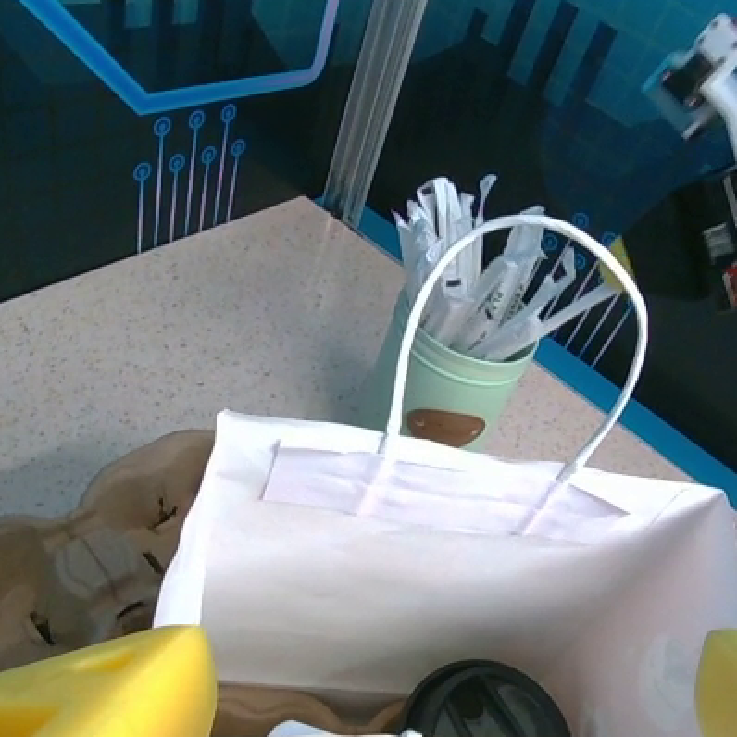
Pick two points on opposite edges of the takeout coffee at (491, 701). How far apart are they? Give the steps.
Actual size ≈ 7.4 cm
Edge pixels: (410, 697), (556, 705)
Apparent size = √((556 − 410)² + (705 − 697)²) = 146 px
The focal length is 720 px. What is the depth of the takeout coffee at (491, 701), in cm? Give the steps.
Depth = focal length × actual size ÷ apparent size = 720 × 7.4 ÷ 146 = 36.5 cm
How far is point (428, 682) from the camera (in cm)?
35.5
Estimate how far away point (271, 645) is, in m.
0.366
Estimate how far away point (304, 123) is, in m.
0.759
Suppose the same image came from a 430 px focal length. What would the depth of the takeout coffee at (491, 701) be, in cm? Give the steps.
Depth = focal length × actual size ÷ apparent size = 430 × 7.4 ÷ 146 = 21.8 cm
